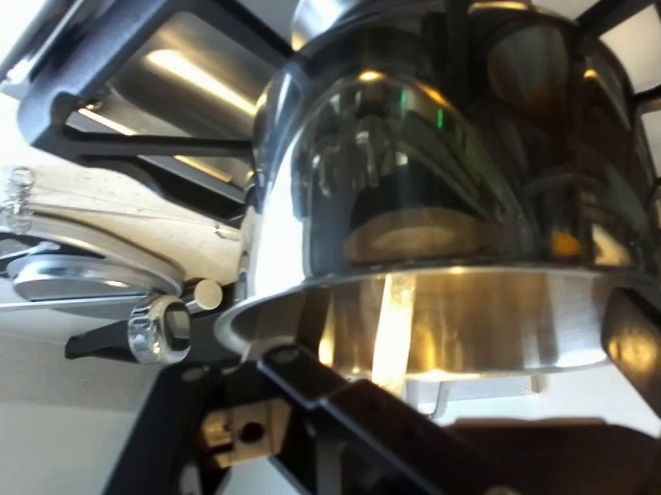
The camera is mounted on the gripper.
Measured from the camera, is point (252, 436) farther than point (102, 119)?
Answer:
nope
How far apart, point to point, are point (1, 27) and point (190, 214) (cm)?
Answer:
Best guess: 19.5 centimetres.
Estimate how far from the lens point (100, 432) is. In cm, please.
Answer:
87.3 centimetres.
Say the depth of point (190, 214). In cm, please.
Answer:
I'd estimate 41.6 centimetres.
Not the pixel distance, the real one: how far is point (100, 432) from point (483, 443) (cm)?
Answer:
92.7 centimetres
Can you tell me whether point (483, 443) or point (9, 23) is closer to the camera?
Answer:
Going with point (483, 443).
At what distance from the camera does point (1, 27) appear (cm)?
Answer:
23.9 centimetres.
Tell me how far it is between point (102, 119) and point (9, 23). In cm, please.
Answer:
Just about 6.3 centimetres.
